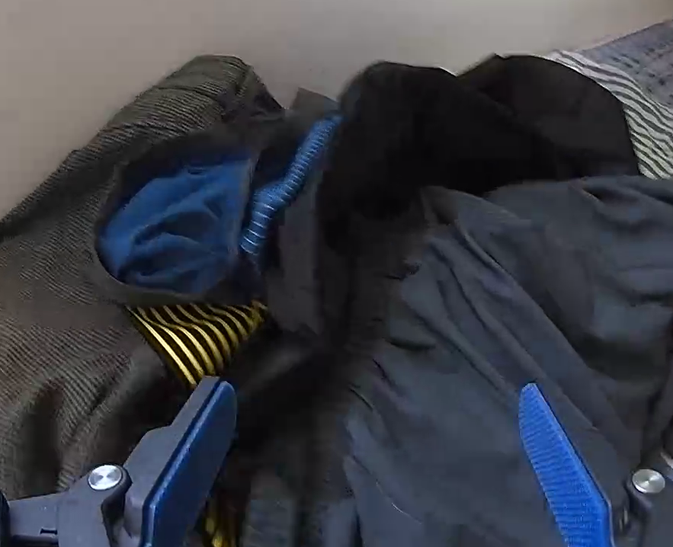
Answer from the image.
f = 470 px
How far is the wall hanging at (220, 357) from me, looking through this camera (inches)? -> no wall hanging in this image
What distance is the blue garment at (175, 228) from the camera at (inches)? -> 9.8
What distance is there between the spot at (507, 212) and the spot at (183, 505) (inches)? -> 8.6
